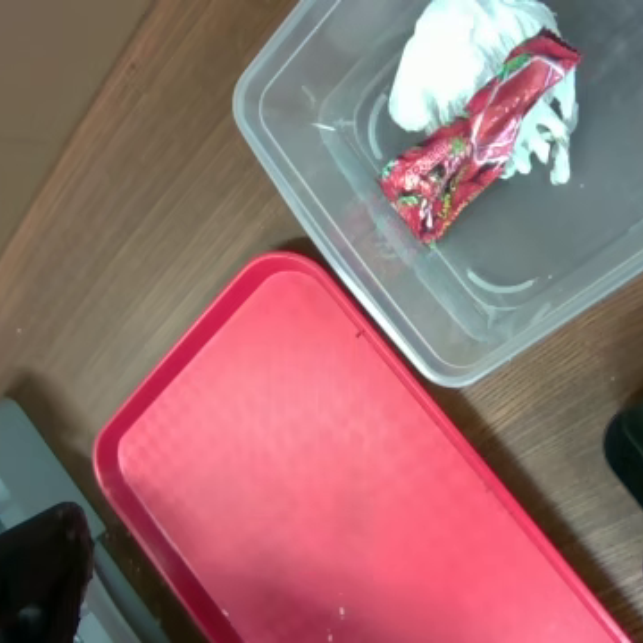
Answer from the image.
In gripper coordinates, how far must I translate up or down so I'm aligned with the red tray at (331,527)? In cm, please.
down by 24.7
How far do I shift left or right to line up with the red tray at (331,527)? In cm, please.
left by 2.9
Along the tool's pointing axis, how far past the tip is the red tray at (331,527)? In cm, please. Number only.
25.4
